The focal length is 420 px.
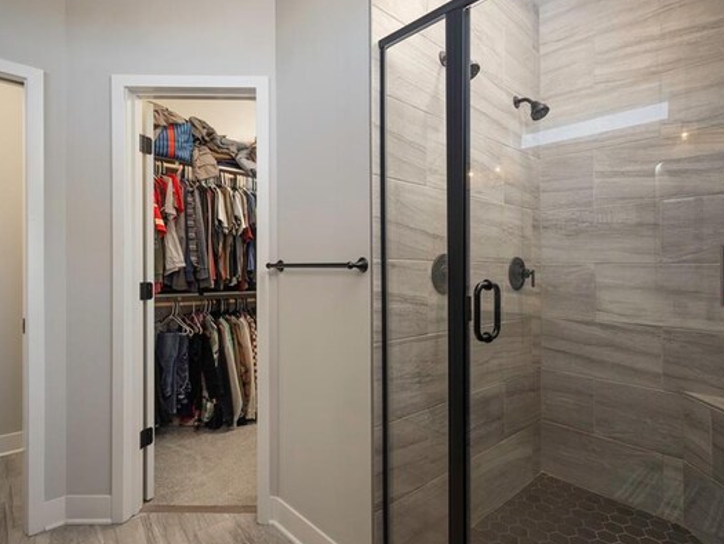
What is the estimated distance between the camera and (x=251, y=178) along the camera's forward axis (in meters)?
3.58

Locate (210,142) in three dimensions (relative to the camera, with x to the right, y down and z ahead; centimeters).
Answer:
(-116, -100, 335)

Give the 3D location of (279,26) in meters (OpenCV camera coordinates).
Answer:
(-0.39, -1.16, 2.03)

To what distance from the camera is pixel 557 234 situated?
1.57 meters

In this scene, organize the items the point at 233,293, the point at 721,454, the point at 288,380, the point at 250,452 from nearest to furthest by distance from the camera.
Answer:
the point at 721,454 → the point at 288,380 → the point at 250,452 → the point at 233,293

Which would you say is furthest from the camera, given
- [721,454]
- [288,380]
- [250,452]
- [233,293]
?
[233,293]

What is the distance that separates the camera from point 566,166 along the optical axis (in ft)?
5.16

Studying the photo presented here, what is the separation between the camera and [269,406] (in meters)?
2.05

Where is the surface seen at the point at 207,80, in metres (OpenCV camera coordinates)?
(-0.73, -0.91, 2.06)

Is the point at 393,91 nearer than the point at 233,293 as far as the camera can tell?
Yes

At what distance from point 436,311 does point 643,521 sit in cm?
112

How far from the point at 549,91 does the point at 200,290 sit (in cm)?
268

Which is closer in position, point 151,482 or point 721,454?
point 721,454

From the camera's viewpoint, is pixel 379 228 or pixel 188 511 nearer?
pixel 379 228

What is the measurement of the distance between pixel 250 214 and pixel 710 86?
2918 millimetres

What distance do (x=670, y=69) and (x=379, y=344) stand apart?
1.49 m

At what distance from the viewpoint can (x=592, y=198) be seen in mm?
1563

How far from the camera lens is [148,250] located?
7.32ft

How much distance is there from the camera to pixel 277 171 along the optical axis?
204 centimetres

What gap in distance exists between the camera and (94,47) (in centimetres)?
209

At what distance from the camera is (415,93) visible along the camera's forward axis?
1.52m

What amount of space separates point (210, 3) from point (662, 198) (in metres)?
2.17

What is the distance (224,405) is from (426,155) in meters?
2.52
